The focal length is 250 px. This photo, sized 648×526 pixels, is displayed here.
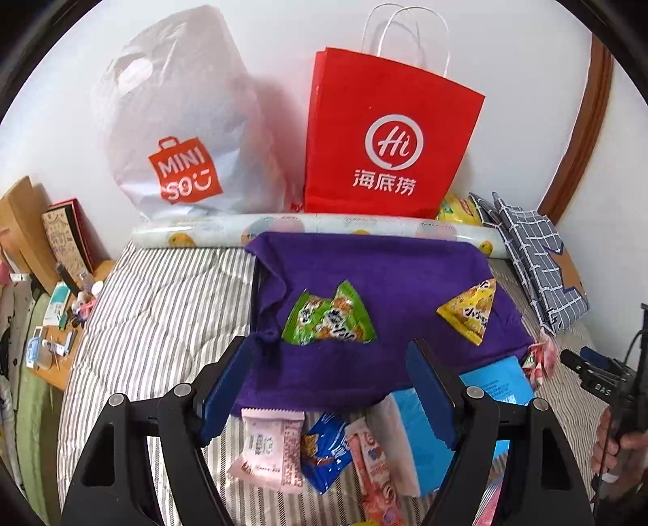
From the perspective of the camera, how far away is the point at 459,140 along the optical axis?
29.0 centimetres

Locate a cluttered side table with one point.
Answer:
(45, 324)

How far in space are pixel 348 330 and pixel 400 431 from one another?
0.344ft

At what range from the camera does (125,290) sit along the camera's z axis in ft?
0.808

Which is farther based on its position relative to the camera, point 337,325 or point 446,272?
point 446,272

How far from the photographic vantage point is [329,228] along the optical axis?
12.75 inches

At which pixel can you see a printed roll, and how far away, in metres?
(316, 227), 0.320 metres

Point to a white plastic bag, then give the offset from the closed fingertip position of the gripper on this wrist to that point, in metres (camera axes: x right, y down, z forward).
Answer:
(178,134), offset (-0.173, -0.198, 0.084)

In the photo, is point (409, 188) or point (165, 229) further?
point (409, 188)

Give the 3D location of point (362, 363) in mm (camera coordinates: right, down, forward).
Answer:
(33, 87, 236)

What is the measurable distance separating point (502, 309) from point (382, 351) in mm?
188

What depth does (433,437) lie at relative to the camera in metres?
0.138

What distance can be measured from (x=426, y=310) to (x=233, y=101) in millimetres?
339

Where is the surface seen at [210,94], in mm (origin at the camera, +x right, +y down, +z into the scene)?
(-125, -193, 189)

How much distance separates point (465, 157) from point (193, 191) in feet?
1.668

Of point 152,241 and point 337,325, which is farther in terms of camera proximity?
point 152,241

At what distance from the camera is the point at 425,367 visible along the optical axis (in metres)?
0.086

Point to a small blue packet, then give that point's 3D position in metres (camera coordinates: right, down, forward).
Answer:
[324,449], at (-0.004, 0.137, 0.162)

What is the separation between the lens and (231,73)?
0.189m

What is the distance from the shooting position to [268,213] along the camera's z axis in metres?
0.346

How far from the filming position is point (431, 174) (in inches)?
13.21

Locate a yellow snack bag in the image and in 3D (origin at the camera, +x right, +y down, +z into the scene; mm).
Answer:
(470, 310), at (173, 42, 269)

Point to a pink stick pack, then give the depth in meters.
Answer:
(375, 465), 0.145 meters
